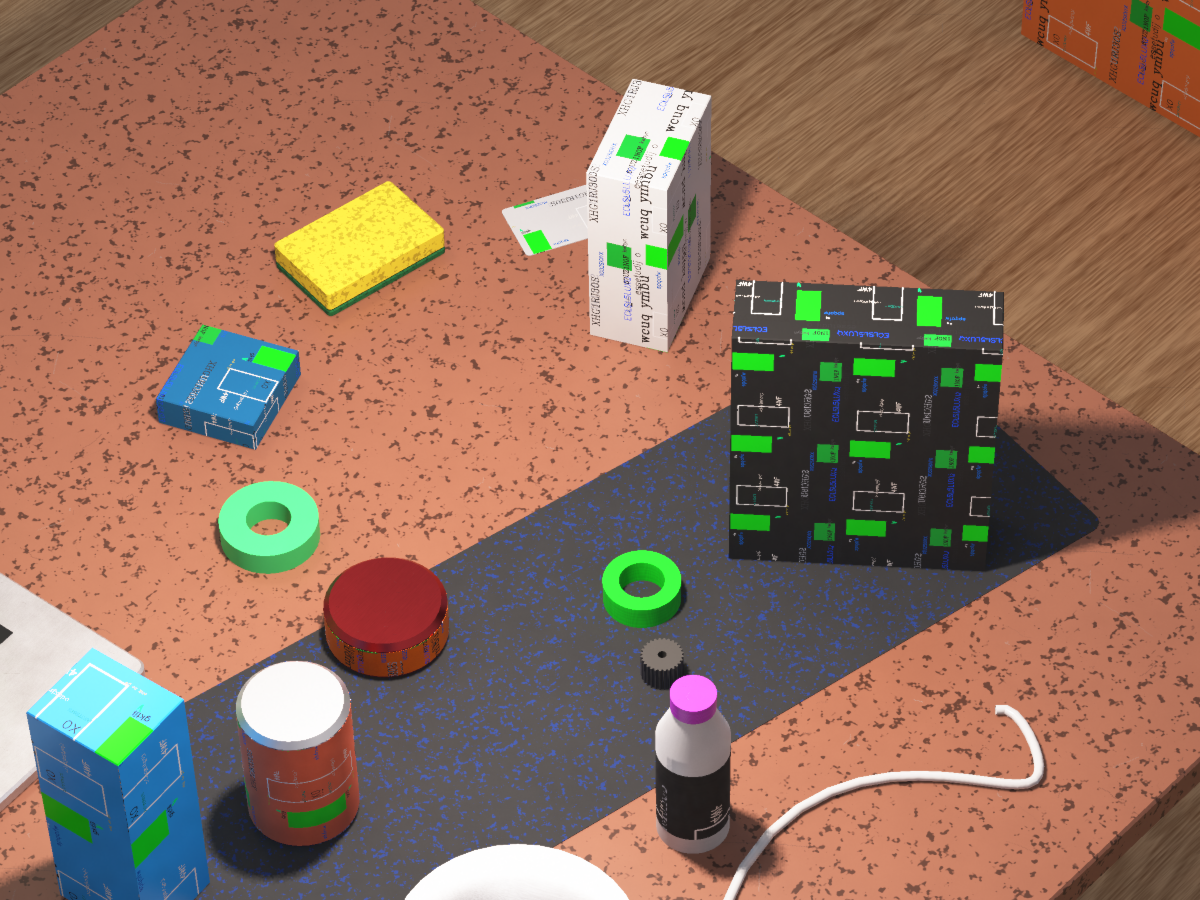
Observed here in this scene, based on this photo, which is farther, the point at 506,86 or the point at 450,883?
the point at 506,86

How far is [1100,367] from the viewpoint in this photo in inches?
153.37

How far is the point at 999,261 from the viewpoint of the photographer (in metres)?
4.00

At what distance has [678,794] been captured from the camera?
2630 mm

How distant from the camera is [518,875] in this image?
8.692 ft

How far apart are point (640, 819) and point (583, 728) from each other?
0.281 feet

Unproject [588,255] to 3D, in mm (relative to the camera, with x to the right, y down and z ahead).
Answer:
(-8, -140, 2935)

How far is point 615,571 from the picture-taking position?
2.81 m

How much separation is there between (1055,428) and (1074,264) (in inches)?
42.77

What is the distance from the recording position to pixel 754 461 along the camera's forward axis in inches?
109.00

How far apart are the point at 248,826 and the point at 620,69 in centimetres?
165.0

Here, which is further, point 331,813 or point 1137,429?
point 1137,429

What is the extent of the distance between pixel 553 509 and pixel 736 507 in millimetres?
147

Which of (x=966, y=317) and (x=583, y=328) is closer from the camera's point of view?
(x=966, y=317)

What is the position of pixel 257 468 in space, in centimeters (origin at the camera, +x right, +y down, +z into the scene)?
(-24.5, 1.3, 291.1)

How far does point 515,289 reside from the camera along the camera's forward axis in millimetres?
3029

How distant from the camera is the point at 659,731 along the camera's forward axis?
8.576 ft
